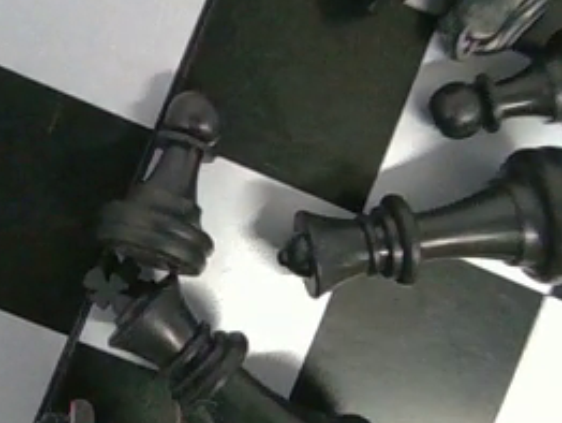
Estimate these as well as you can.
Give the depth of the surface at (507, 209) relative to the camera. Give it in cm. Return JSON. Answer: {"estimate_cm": 11.8}
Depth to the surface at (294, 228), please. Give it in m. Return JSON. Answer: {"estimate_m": 0.119}
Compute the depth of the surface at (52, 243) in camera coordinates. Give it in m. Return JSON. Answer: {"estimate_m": 0.114}
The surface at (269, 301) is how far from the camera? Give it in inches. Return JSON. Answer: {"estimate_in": 4.9}
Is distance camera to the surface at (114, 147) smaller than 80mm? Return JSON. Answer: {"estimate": false}
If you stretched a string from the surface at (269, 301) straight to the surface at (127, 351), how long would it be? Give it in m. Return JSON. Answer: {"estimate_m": 0.023}
